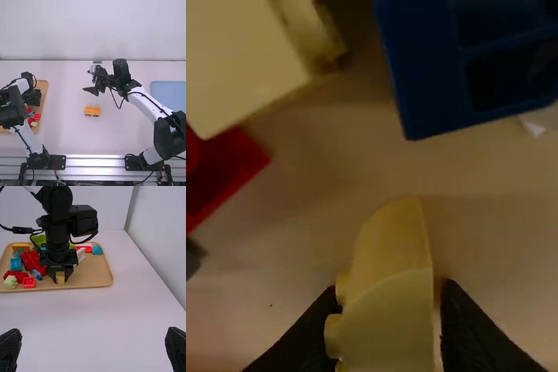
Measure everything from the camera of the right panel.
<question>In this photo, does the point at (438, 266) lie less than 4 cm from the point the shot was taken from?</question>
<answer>No</answer>
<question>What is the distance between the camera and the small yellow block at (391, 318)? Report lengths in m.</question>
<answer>0.06 m</answer>
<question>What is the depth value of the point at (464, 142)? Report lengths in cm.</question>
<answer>8 cm</answer>
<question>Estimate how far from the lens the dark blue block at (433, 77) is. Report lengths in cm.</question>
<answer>4 cm</answer>
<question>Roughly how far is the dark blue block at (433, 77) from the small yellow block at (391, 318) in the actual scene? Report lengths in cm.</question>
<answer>5 cm</answer>
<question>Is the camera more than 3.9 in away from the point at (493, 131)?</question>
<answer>No</answer>
